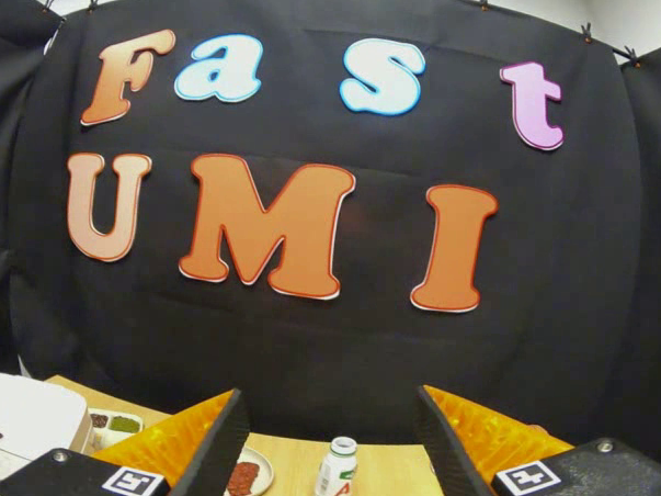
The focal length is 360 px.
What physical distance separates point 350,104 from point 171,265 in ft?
1.851

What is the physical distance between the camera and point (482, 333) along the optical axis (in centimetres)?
70.4

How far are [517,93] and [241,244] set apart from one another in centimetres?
76.3

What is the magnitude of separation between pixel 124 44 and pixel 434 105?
0.850 metres

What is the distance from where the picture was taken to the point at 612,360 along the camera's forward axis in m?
0.669

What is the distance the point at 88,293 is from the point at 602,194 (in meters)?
1.342

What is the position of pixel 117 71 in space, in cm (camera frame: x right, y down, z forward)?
(-56.7, -52.6, 69.5)

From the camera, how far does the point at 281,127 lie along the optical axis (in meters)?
0.711

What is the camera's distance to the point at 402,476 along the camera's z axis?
1.803 ft

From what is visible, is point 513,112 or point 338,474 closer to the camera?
point 338,474

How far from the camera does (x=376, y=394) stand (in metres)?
0.718

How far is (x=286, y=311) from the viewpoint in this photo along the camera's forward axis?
723 millimetres

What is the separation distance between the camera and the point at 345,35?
69.8cm

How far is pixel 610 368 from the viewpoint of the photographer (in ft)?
2.193

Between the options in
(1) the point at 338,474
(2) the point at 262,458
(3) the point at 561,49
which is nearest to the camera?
(1) the point at 338,474

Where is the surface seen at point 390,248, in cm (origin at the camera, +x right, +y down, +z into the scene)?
(12.3, 0.2, 70.9)

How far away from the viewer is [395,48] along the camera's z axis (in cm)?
69.6

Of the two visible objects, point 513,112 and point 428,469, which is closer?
point 428,469

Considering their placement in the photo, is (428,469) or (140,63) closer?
(428,469)

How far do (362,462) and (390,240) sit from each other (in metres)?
0.536

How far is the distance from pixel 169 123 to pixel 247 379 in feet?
2.271

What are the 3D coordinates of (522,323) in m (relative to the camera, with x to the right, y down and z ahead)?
(0.436, 0.197, 0.699)

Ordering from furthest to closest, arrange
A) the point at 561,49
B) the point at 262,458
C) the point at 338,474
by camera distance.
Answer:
1. the point at 561,49
2. the point at 262,458
3. the point at 338,474
